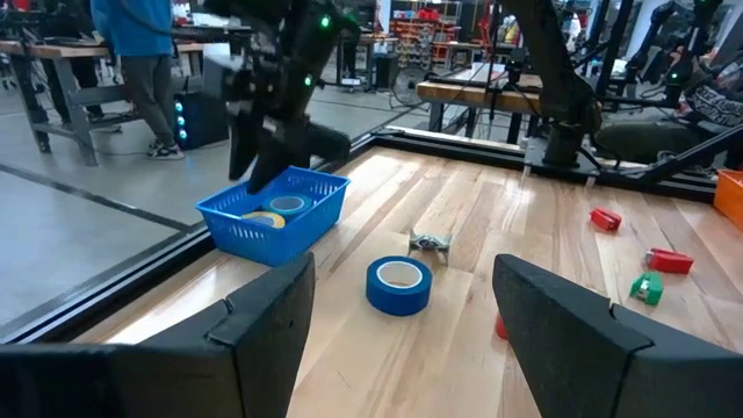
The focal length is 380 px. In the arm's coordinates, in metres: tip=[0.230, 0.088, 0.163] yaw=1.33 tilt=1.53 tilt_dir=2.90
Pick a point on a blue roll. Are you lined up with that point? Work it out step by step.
Blue roll: at (286, 203)
Spot straight below the gripper: below the image
Offset right in the image ≈ -0.123 m
Offset up in the image ≈ 0.371 m
Image right, in the arm's axes = (cos(yaw), sin(yaw)) = (cos(1.33), sin(1.33)) = (0.238, 0.971)
Image up, in the arm's axes = (-sin(yaw), cos(yaw)) = (-0.971, 0.238)
Move = offset right * image right + offset up * image up = -0.123 * (0.238, 0.971) + 0.371 * (-0.971, 0.238) = (-0.390, -0.031) m
Goal = tip + move = (0.230, 0.088) + (-0.390, -0.031) = (-0.160, 0.057) m
Distance to move = sqrt((-0.390)^2 + (-0.031)^2) = 0.391 m
Lined up (within 0.02 m)? 0.391 >= 0.02, so no
